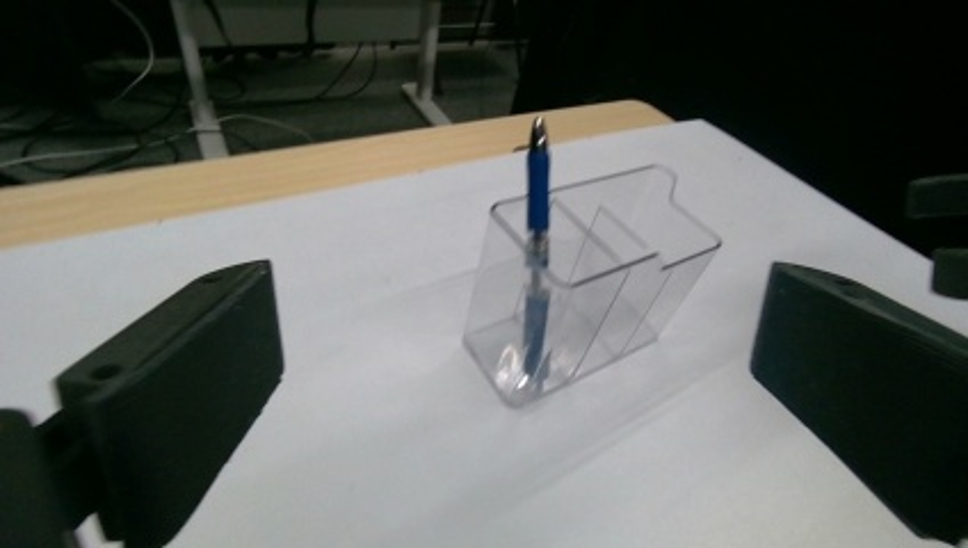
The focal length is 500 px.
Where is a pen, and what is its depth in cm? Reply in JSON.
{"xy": [535, 329], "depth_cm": 24.1}
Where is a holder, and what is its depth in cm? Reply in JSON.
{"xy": [569, 309], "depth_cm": 22.8}
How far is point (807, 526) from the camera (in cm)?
26.0
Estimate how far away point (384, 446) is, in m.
0.254
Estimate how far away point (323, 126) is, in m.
1.631
